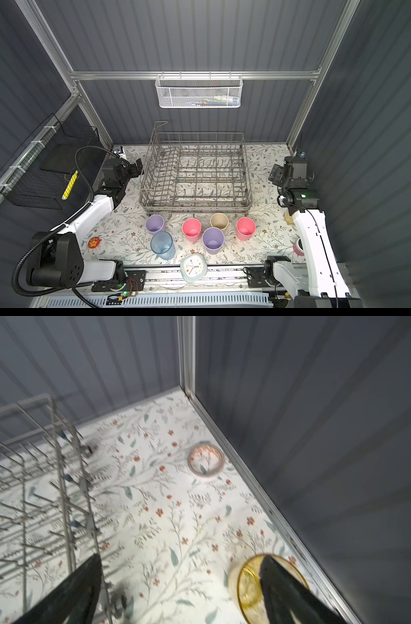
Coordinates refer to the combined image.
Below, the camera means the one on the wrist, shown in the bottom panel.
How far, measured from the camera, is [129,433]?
18.38 inches

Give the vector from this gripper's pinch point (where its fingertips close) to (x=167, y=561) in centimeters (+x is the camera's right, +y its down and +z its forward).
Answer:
(-6.2, 12.1, 24.4)

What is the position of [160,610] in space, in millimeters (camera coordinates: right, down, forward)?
(-81, 234, 303)

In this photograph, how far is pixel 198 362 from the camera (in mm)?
492

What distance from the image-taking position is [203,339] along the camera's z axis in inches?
16.66

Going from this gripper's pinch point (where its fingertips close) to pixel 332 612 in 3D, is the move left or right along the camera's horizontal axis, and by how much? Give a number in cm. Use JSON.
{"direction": "right", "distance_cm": 5.9}

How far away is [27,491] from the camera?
368mm

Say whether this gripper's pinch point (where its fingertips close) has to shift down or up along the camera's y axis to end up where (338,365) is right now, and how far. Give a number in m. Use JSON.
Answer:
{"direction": "up", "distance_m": 0.160}

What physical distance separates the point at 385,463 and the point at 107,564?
1.464 feet

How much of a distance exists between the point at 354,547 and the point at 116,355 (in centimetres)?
61.1

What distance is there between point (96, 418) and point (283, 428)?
0.504 meters

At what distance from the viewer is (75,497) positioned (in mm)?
373

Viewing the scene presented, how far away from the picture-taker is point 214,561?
348 mm

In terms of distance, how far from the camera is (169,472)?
423 mm

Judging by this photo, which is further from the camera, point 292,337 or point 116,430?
point 116,430

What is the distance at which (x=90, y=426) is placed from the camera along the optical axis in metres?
0.468

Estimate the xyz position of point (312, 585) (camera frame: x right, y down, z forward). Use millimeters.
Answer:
(188, 193, 347)

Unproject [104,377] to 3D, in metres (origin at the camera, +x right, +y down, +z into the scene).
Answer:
(-0.278, -0.238, 0.435)

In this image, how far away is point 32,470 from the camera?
391mm

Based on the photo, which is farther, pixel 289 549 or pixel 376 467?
pixel 289 549

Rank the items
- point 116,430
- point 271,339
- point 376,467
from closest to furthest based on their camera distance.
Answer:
point 376,467, point 271,339, point 116,430

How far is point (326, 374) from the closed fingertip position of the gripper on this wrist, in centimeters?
26.4

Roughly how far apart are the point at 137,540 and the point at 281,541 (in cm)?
29.4

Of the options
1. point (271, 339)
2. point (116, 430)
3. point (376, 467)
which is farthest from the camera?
point (116, 430)

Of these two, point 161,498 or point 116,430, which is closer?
point 161,498

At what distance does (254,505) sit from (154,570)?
242mm

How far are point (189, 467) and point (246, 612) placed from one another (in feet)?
0.898
